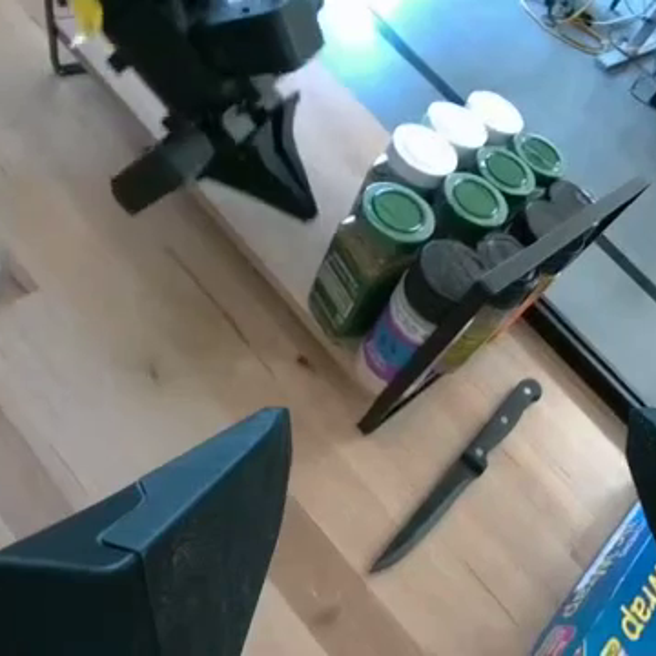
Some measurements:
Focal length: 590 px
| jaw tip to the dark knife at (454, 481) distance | 327 mm |
